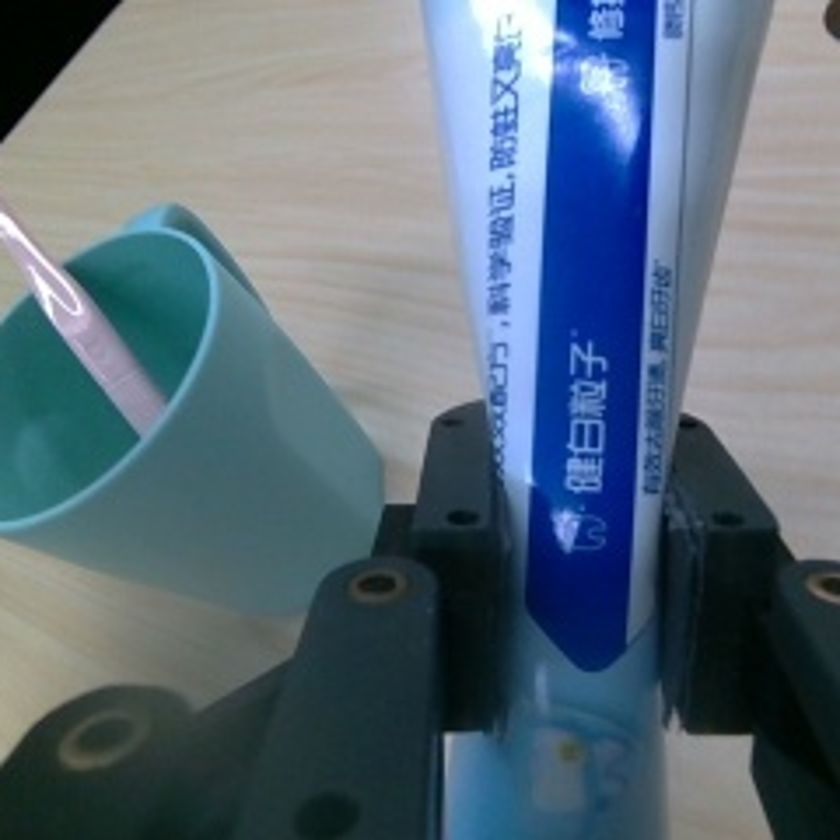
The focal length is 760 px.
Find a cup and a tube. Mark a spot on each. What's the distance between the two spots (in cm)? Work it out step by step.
Cup: at (215, 509), depth ≈ 18.3 cm
Tube: at (593, 89), depth ≈ 7.5 cm
Difference in the image plane ≈ 9.4 cm
Depth difference = 18.3 − 7.5 = 10.8 cm
Distance = √(difference in the image plane² + depth difference²) = √(9.4² + 10.8²) = 14.3 cm
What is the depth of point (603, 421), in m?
0.08
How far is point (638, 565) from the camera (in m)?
0.08
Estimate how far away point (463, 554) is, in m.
0.08
